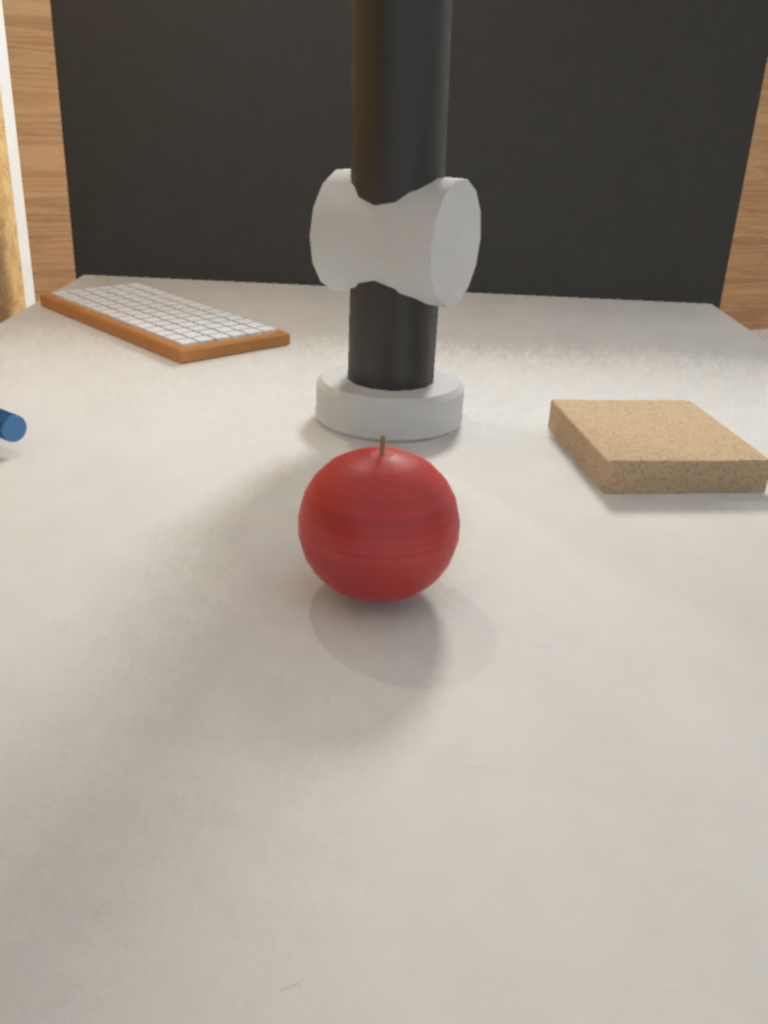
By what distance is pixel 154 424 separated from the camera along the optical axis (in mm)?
724

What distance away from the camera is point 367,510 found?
1.453ft

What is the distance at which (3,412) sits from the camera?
651mm

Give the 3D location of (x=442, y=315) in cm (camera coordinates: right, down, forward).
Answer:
(7.1, -23.8, 112.3)

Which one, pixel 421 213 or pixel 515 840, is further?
pixel 421 213

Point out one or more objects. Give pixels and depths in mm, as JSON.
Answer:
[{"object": "keyboard", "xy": [164, 322], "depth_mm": 959}]

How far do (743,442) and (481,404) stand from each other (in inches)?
8.90

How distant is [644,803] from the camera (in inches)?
14.02

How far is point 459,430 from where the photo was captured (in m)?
0.74

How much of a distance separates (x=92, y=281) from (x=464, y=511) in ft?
2.68

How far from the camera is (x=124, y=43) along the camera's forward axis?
114.2 centimetres

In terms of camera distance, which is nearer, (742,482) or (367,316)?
(742,482)

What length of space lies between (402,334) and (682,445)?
21.9cm

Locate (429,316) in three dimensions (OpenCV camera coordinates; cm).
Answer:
(3.4, -14.8, 70.1)

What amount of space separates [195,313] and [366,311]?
367 mm

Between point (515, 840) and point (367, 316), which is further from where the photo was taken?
point (367, 316)

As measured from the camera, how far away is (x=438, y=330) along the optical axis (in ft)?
3.45

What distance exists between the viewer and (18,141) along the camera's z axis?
114.81 inches
